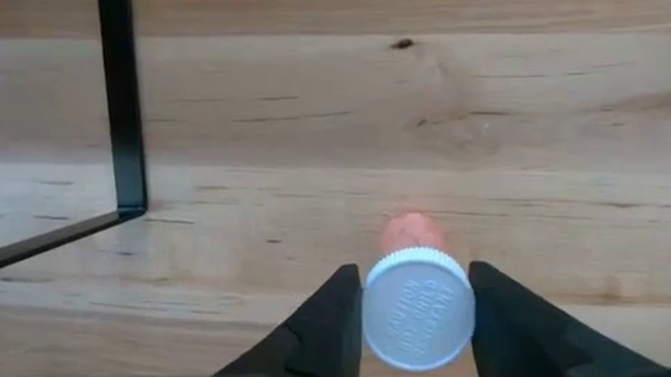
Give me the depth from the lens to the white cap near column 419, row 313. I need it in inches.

3.6 inches

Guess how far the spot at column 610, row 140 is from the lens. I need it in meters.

0.145 meters

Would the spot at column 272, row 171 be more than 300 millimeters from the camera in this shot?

No

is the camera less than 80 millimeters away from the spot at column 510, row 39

No

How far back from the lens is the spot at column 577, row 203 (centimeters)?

14.9 centimeters

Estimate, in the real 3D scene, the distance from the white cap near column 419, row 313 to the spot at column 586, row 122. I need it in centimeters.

9.8 centimeters

